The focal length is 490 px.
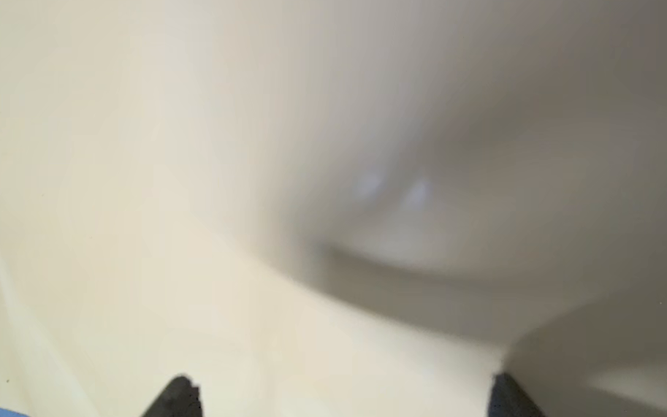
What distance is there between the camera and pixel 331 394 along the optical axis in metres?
0.131

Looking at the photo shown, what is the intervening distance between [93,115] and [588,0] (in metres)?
0.116

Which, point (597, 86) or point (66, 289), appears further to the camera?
point (66, 289)

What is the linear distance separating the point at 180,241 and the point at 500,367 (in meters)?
0.082

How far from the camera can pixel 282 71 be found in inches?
3.77

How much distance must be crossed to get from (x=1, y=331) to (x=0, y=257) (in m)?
0.042

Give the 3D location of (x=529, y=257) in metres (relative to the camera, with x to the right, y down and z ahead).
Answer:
(0.035, 0.007, 0.090)

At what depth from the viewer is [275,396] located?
143 mm

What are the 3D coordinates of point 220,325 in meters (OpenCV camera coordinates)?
(-0.031, 0.029, 0.141)

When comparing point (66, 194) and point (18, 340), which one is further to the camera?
point (18, 340)

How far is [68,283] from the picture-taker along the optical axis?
16.7 cm

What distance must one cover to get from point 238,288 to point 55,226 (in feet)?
0.230

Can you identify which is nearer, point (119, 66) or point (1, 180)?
point (119, 66)

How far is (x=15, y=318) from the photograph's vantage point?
0.198 meters

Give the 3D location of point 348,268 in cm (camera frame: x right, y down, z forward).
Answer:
(0.3, 1.1, 11.1)

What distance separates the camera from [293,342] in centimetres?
13.0

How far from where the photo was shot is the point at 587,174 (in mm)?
79

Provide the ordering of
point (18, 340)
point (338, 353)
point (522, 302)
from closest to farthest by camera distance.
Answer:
point (522, 302)
point (338, 353)
point (18, 340)

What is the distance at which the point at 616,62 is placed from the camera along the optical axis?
0.071m

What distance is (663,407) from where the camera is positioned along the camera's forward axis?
0.091m

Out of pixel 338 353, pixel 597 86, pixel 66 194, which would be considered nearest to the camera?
pixel 597 86

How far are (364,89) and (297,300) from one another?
5.4 cm
